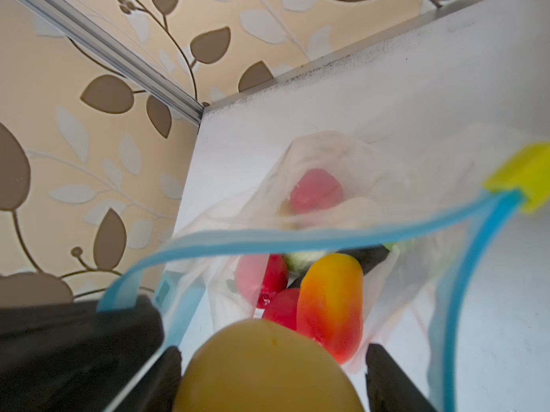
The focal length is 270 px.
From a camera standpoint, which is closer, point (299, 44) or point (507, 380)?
point (507, 380)

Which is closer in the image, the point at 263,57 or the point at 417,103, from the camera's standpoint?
the point at 417,103

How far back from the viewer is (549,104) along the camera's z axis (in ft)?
0.79

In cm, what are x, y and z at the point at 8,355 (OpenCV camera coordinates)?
(-6.1, 3.2, 6.1)

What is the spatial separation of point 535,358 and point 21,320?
0.30 metres

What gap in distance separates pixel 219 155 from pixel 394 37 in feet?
1.11

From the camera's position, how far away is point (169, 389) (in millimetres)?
80

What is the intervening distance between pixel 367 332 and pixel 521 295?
0.428 ft

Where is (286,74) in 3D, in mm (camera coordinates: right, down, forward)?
(22, -232, 506)

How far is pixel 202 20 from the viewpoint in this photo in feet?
1.45

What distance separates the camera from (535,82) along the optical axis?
0.25 m

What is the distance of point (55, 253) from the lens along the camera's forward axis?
456 millimetres

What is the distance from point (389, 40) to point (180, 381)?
16.89 inches

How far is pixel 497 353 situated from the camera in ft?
0.70

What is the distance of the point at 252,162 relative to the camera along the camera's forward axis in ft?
1.52

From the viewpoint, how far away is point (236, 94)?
59.1cm

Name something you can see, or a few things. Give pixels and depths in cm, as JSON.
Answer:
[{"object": "mango", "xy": [331, 300], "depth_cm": 20.2}, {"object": "yellow potato", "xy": [267, 391], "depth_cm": 7.0}]
